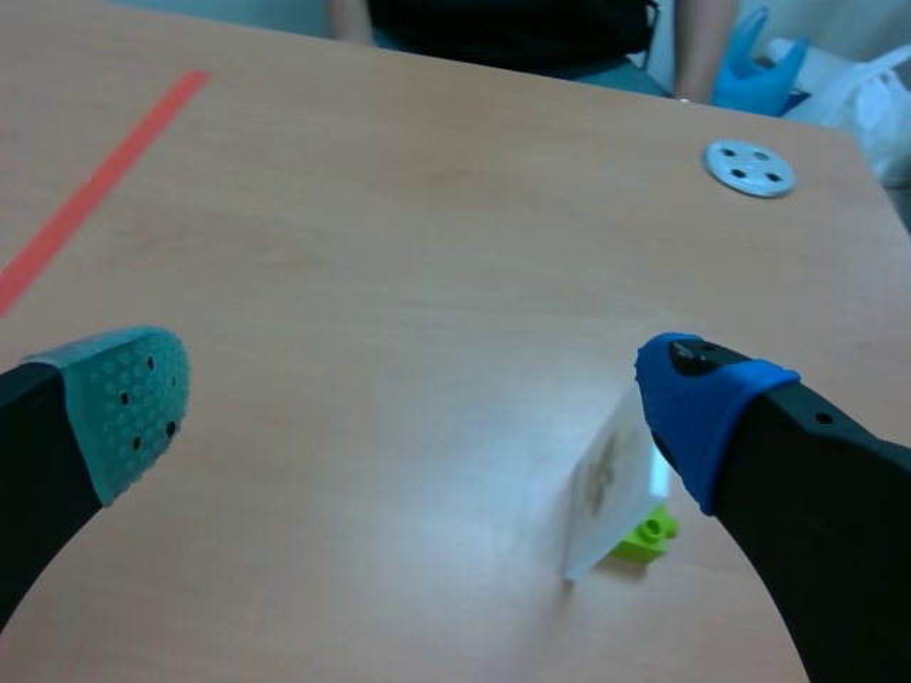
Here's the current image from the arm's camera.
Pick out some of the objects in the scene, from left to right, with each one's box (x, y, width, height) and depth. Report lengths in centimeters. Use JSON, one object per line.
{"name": "red tape strip", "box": [0, 71, 209, 246], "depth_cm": 32.6}
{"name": "white card", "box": [564, 386, 106, 195], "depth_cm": 21.3}
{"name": "green toy block", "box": [609, 504, 70, 59], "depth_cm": 25.0}
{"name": "blue plastic object", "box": [635, 333, 165, 182], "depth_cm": 9.4}
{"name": "grey round disc", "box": [703, 139, 93, 59], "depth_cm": 47.1}
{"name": "blue plastic object", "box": [712, 7, 98, 110], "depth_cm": 135.7}

